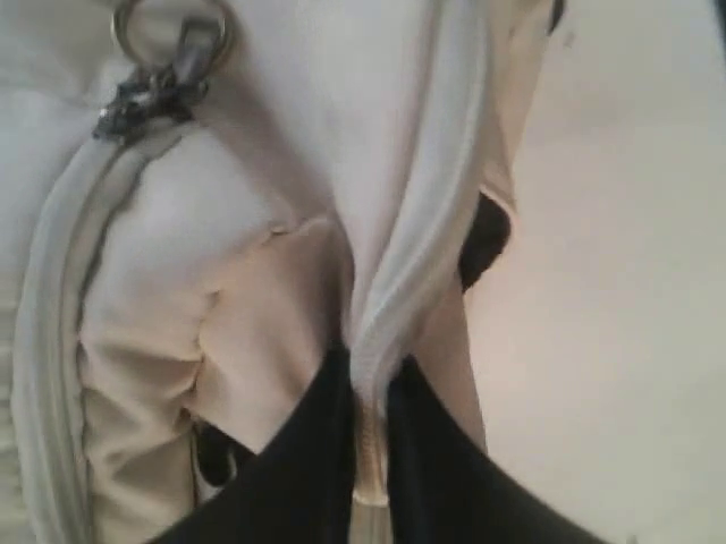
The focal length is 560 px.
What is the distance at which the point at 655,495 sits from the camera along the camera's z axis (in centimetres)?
21.4

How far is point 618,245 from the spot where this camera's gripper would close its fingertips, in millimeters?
126

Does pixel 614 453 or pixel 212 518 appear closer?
pixel 212 518

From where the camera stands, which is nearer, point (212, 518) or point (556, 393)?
point (212, 518)

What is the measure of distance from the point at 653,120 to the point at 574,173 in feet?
0.10

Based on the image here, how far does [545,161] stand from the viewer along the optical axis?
20.3 centimetres

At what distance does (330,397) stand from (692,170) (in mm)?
162

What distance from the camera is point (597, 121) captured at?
0.20 meters

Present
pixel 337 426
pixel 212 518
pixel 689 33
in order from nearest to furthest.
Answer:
pixel 212 518 → pixel 337 426 → pixel 689 33

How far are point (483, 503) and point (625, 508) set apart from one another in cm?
18.9

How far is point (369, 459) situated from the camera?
0.10 meters

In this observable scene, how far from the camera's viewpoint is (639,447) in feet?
0.70

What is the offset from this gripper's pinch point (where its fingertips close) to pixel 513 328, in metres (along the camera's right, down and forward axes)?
(0.057, 0.000, 0.097)

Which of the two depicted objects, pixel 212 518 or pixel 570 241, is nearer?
pixel 212 518

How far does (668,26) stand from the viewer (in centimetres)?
18.8

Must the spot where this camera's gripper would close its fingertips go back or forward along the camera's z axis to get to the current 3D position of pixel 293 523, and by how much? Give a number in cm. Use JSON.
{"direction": "back", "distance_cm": 5.7}

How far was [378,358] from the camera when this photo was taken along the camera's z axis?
10.2 cm

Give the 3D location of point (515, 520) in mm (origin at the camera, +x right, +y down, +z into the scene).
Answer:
(17, 31, 63)

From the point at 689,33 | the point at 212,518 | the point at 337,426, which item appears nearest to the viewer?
the point at 212,518

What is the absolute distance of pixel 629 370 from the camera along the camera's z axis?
208 millimetres

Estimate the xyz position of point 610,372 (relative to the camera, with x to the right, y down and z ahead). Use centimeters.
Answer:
(9.3, 4.7, 21.0)

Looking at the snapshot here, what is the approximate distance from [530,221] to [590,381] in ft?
0.21

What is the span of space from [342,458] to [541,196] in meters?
0.15

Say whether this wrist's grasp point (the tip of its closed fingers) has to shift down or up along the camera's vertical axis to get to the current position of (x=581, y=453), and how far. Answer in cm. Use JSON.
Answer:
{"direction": "down", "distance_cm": 4.9}

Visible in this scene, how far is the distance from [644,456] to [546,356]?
52mm

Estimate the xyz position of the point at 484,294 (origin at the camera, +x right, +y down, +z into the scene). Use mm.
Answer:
(48, 18, 217)

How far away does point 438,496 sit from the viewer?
68 millimetres
